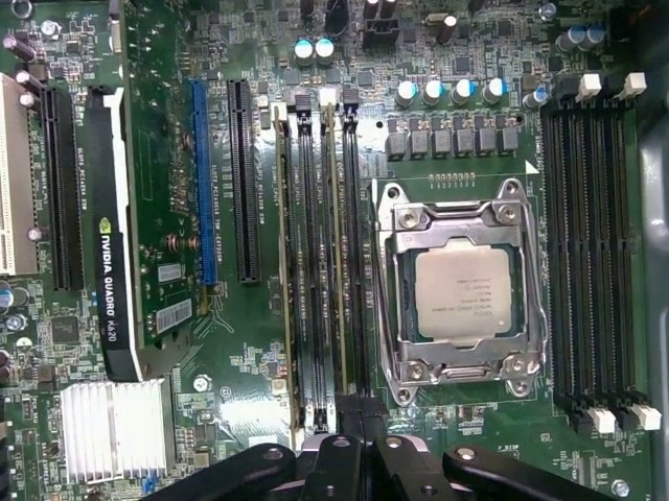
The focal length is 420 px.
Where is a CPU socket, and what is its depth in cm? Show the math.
Location: (459, 291)
Edges: (454, 203), (465, 381)
Size in pixels = √((465 - 454)² + (381 - 203)²) = 178 px
Actual size ≈ 8.2 cm
Distance from the camera = focal length × actual size / size in pixels = 420 × 8.2 / 178 = 19.3 cm
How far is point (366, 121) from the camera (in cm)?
19.2
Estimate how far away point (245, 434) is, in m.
0.192
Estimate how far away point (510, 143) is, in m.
0.187
